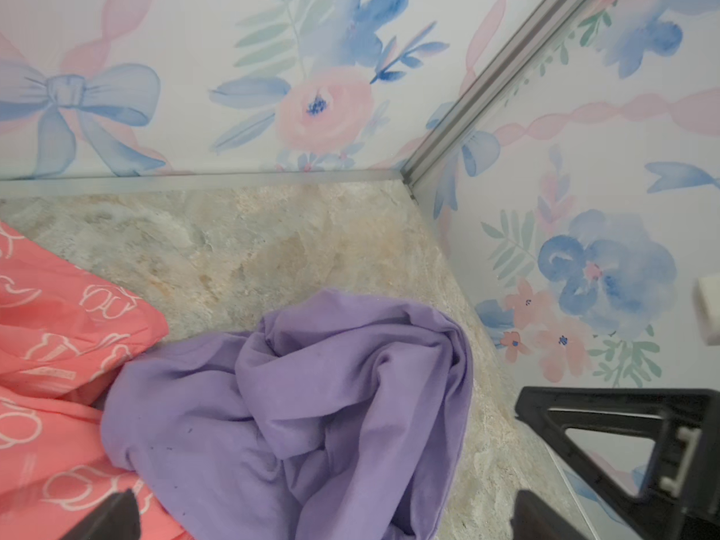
Please compute the straight-line distance between point column 383, row 262 and point column 555, row 108. (Unit: m) Digits only.
0.293

What's the camera depth reading for point column 383, row 262? (Unit: m) Digits only.
0.523

Looking at this photo, what's the depth of point column 195, row 149? (Unit: m) Digits only.
0.417

Distance of point column 143, row 343 relative to point column 139, row 300? (Unit: m) Digits only.
0.038

